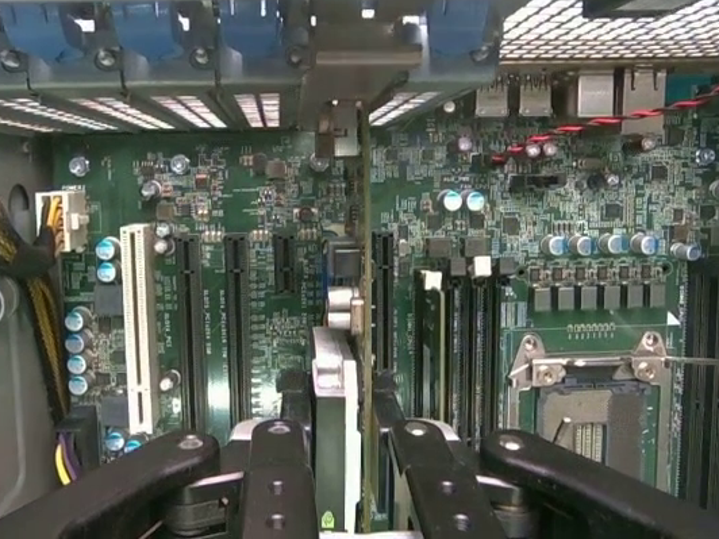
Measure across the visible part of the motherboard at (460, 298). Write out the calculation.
Real span ≈ 27.8 cm
Edges: (67, 307), (692, 294)
Span in the image = √((692 − 67)² + (307 − 294)²) = 625 px
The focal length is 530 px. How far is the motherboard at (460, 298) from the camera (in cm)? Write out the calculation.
Depth = focal length × real span ÷ span in the image = 530 × 27.8 ÷ 625 = 23.6 cm
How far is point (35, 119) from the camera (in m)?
0.168
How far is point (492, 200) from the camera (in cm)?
23.1
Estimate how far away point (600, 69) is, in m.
0.198
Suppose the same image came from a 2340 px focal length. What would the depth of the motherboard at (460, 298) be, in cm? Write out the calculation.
Depth = focal length × real span ÷ span in the image = 2340 × 27.8 ÷ 625 = 104.1 cm
